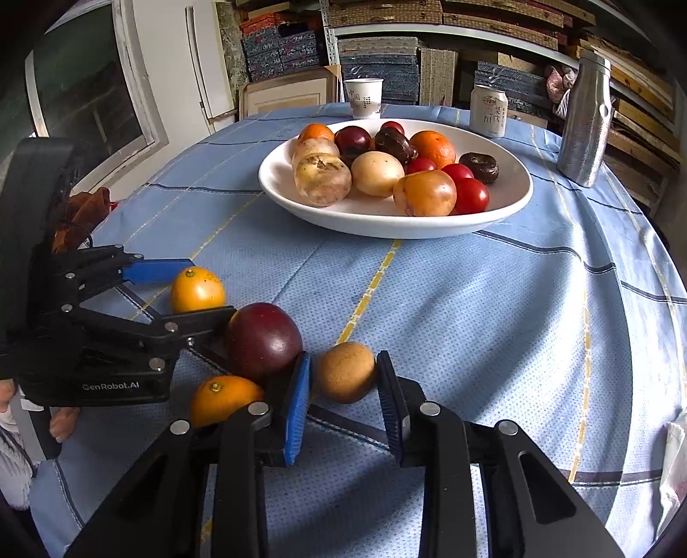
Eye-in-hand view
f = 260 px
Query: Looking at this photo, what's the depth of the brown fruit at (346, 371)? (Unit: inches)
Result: 4.1 in
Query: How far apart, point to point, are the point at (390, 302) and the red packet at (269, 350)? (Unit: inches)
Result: red packet not found
